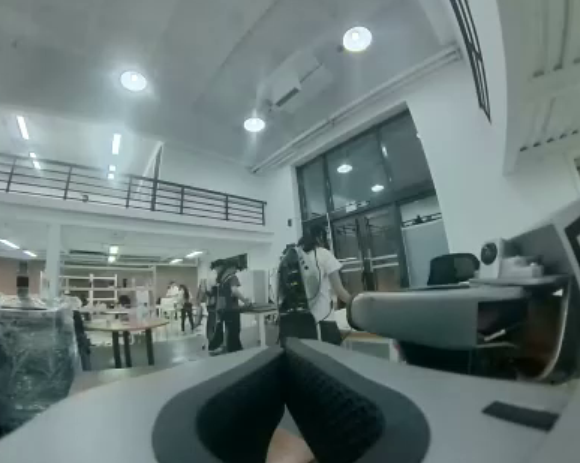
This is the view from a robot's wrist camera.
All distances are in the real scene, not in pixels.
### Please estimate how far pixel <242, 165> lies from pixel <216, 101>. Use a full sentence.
The Euclidean distance from pixel <242, 165> to pixel <216, 101> measures 7.4 ft.

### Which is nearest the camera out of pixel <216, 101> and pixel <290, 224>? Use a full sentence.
When pixel <216, 101> and pixel <290, 224> are compared by distance to the camera, the closer is pixel <216, 101>.

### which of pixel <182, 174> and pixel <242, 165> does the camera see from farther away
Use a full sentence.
Checking pixel <182, 174> against pixel <242, 165>, the farther from the camera turns out to be pixel <242, 165>.

